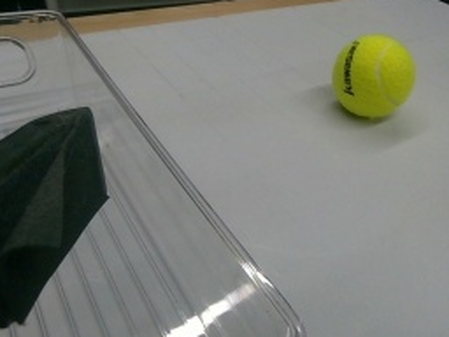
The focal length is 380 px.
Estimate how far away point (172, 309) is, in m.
0.17
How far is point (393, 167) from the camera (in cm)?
27.8
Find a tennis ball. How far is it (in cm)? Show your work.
Position in the image: (372, 69)
Opposite edges: (332, 75), (414, 75)
Apparent size = 414 - 332 = 82 px
Physical size ~ 6.4 cm
Distance = focal length * physical size / apparent size = 380 * 6.4 / 82 = 29.7 cm
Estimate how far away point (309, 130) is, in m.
0.30
